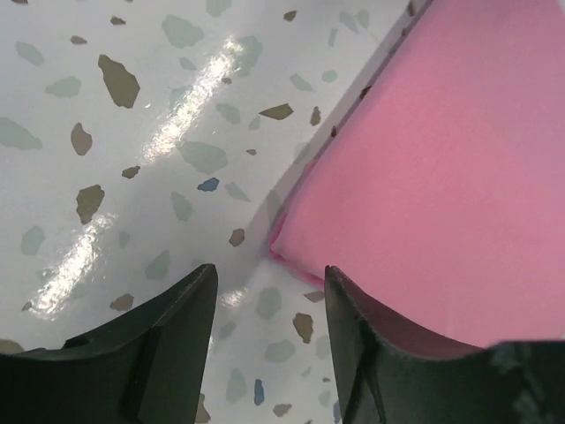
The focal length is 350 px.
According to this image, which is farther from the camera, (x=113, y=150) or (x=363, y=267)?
(x=363, y=267)

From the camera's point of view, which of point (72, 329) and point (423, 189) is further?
point (423, 189)

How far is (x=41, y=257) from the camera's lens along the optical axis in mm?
158

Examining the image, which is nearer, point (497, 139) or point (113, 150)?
point (113, 150)

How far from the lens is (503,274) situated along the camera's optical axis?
0.731 ft

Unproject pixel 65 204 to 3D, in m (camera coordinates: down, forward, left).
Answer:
(-0.005, 0.159, 0.104)

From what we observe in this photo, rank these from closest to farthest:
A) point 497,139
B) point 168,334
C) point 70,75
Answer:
point 168,334 < point 70,75 < point 497,139

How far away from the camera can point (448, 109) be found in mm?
203

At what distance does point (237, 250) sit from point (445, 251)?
0.127m

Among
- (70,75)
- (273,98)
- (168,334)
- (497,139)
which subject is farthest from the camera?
(497,139)

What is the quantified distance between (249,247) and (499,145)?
6.68 inches

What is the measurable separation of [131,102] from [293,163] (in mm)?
87

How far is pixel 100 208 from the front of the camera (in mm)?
164

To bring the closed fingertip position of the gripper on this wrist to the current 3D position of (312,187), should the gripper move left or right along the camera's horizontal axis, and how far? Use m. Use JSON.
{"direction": "right", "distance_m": 0.021}

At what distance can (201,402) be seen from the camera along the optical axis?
0.190 meters

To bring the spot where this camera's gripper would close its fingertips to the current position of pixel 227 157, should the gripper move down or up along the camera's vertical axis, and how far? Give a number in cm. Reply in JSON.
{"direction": "up", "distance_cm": 5.4}

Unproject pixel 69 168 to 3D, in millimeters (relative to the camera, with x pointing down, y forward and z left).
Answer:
(-22, 158, 101)

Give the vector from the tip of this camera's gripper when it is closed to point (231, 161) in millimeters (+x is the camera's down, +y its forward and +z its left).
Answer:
(-53, 33, 22)

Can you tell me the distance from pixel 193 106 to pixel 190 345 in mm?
118

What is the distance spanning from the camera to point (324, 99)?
194 millimetres

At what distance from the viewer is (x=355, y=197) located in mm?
191

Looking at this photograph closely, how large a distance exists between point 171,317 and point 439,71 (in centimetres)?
19.6

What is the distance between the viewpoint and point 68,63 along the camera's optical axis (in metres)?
0.154

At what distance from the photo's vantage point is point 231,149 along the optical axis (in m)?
0.181

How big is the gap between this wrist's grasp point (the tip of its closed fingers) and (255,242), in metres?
0.044

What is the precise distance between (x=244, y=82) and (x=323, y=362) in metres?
0.170

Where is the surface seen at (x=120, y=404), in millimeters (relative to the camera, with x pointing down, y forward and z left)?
(33, 60, 30)
